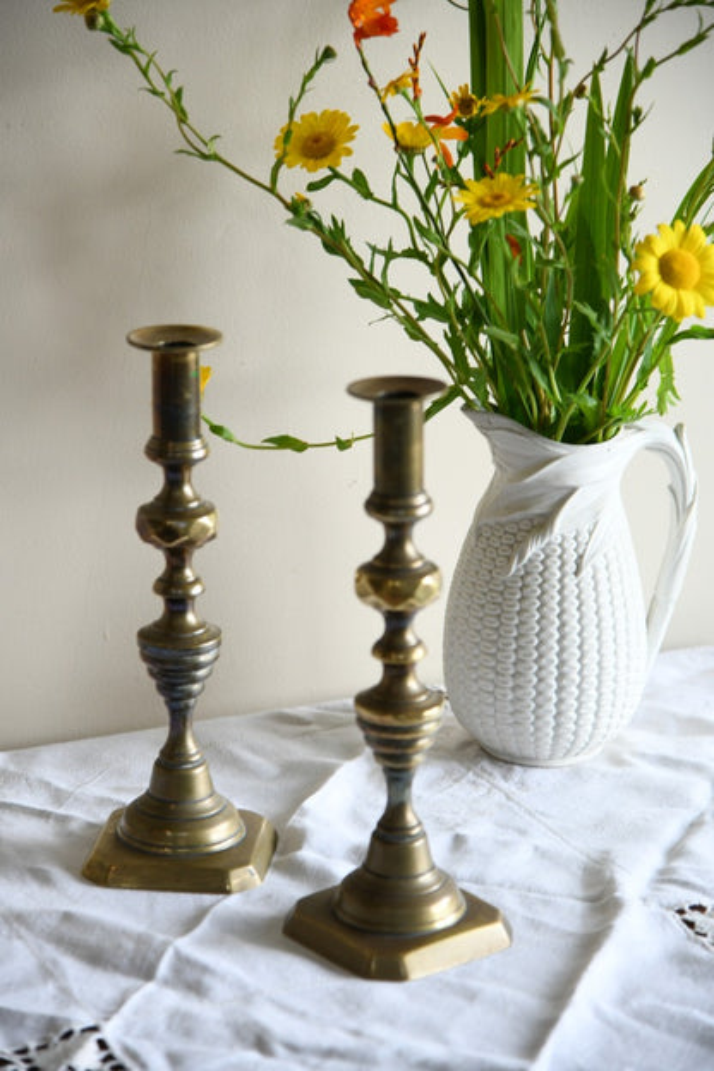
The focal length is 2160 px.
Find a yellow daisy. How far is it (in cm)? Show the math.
Position in the image: (316, 139)
Edge pixels: (275, 153), (357, 127)
Apparent size = sqrt((357 - 275)^2 + (153 - 127)^2) = 86 px
Real size: about 4.2 cm
Depth = focal length * real size / apparent size = 2160 * 4.2 / 86 = 105.5 cm
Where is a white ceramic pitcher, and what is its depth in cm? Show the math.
Position in the image: (558, 592)
Edge pixels: (520, 761), (592, 445)
Apparent size = sqrt((592 - 520)^2 + (761 - 445)^2) = 324 px
Real size: about 16.6 cm
Depth = focal length * real size / apparent size = 2160 * 16.6 / 324 = 110.7 cm
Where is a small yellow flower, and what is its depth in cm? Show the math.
Position in the image: (496, 196)
Edge pixels: (457, 199), (536, 189)
Apparent size = sqrt((536 - 457)^2 + (199 - 189)^2) = 80 px
Real size: about 3.7 cm
Depth = focal length * real size / apparent size = 2160 * 3.7 / 80 = 99.9 cm
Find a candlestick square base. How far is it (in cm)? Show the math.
Position in the image: (397, 948)
Edge pixels: (284, 932), (508, 944)
Apparent size = sqrt((508 - 284)^2 + (944 - 932)^2) = 224 px
Real size: about 10.0 cm
Depth = focal length * real size / apparent size = 2160 * 10.0 / 224 = 96.4 cm
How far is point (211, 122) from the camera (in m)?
1.15
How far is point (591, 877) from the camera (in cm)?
103.8
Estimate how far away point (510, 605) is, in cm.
110.5
